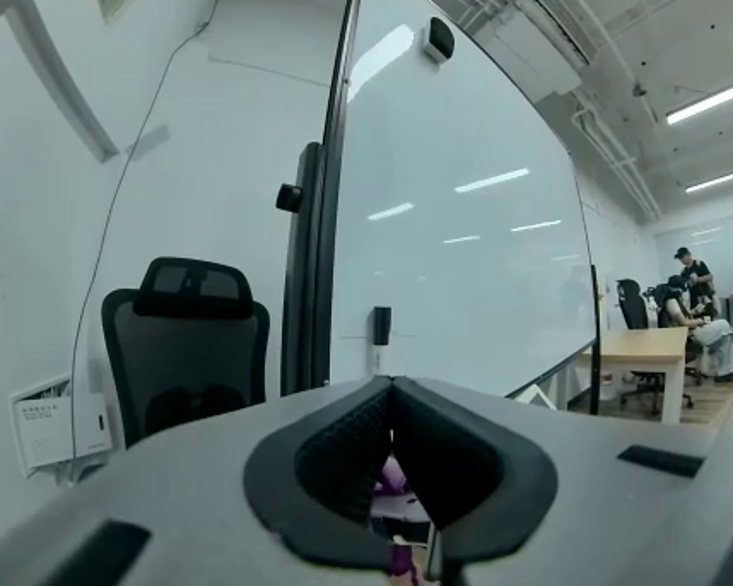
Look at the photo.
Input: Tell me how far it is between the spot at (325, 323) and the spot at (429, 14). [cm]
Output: 68.8 centimetres
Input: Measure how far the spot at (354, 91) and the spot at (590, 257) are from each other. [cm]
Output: 117.7 centimetres
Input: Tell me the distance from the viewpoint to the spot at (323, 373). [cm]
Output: 22.7 centimetres
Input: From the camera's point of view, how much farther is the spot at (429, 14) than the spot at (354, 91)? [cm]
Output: 11.1 centimetres
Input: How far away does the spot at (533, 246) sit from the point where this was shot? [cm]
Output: 51.5 centimetres
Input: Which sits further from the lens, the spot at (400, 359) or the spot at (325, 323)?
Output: the spot at (400, 359)
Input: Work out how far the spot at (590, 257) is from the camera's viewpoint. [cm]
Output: 88.8 centimetres
